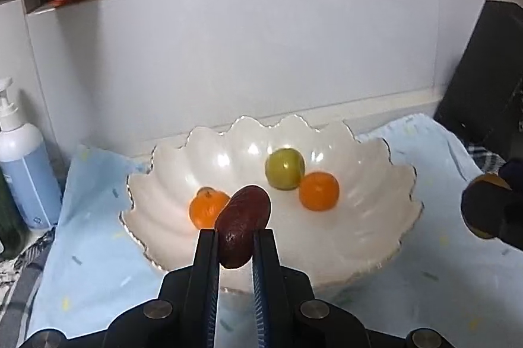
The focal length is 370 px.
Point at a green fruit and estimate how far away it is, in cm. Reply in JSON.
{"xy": [284, 166], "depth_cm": 41.4}
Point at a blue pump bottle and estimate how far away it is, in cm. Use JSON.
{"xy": [26, 165], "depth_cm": 34.8}
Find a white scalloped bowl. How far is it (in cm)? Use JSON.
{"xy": [370, 219], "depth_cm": 35.0}
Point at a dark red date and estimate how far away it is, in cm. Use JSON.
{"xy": [244, 224], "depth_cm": 12.3}
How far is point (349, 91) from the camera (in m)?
0.521
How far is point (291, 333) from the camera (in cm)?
7.4
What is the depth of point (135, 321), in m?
0.074
